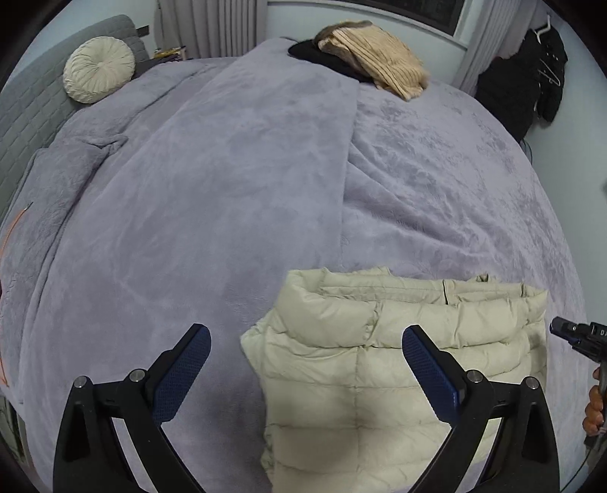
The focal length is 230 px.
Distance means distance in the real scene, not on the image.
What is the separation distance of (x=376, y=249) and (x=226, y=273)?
0.680 ft

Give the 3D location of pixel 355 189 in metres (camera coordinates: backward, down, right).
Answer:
(-0.365, -0.112, 0.081)

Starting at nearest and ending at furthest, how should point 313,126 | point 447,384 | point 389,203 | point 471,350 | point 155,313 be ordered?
point 447,384 → point 471,350 → point 155,313 → point 389,203 → point 313,126

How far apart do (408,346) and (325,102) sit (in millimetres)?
540

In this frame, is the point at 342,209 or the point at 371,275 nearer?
the point at 371,275

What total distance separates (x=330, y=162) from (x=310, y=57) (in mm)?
608

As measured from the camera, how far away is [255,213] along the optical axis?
0.978 feet

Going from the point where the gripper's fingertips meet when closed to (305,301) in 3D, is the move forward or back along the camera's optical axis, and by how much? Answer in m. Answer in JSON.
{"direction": "forward", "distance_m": 0.076}

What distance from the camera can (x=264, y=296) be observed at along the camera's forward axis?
0.259m

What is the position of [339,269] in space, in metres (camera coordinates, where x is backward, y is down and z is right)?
(-0.308, 0.015, 0.045)

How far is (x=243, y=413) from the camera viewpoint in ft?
0.665

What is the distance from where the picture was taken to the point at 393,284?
0.843 feet

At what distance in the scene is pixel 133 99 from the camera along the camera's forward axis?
52.2cm

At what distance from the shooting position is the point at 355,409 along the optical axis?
0.174m

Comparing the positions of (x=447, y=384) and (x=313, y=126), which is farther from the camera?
(x=313, y=126)

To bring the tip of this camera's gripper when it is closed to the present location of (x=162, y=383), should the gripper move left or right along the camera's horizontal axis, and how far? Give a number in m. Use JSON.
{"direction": "left", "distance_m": 0.051}

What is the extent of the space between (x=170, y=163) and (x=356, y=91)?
56.2cm

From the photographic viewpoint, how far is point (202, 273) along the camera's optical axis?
25.8 centimetres

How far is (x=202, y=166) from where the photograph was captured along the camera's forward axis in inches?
12.92

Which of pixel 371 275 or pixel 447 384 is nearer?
pixel 447 384

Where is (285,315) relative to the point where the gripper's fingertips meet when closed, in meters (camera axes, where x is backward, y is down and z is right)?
(-0.082, 0.018, -0.019)

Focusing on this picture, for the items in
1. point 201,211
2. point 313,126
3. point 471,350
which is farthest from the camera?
point 313,126

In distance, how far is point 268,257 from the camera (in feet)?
0.910

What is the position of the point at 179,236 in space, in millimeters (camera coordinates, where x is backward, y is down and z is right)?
(-277, -29, -166)

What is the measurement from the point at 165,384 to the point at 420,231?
0.377 metres

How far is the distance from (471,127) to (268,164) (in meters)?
0.795

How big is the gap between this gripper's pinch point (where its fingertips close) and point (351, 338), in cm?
8.7
